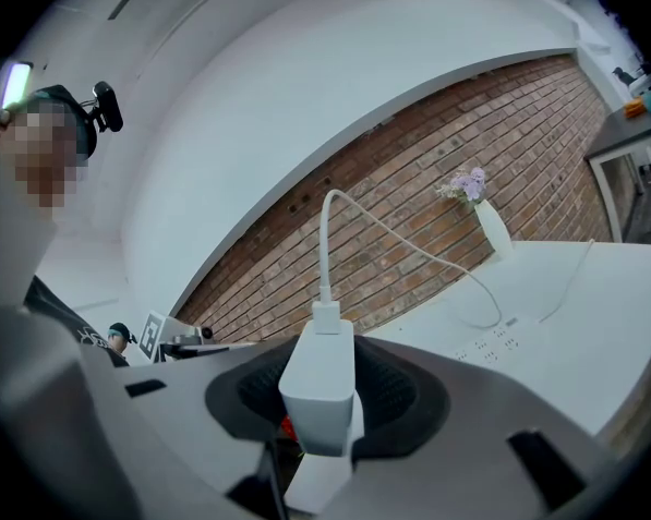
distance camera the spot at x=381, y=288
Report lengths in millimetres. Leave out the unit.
636
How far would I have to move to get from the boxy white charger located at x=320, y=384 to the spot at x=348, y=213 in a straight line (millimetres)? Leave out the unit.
638
